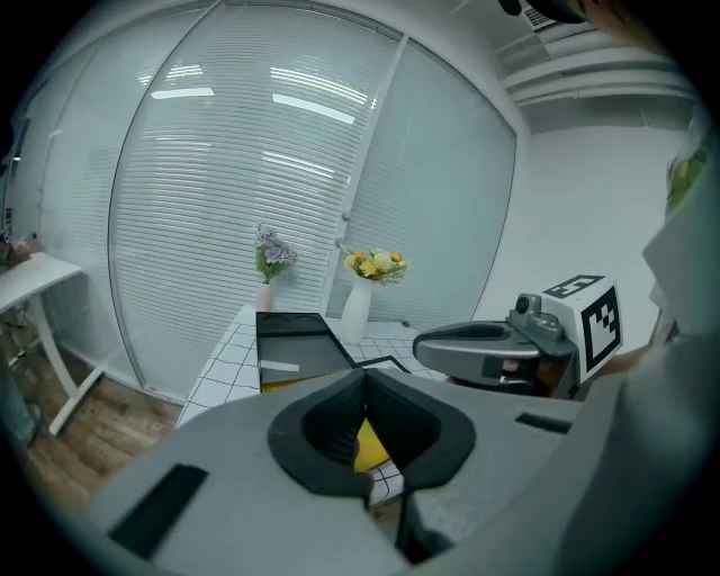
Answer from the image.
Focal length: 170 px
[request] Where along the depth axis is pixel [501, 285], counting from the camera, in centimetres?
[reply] 97.2
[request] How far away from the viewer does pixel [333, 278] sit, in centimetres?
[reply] 70.1
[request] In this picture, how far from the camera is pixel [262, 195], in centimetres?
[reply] 53.4
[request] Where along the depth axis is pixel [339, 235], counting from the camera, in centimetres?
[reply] 65.9
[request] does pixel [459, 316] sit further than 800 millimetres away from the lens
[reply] yes
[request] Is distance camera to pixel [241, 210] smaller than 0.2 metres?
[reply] no
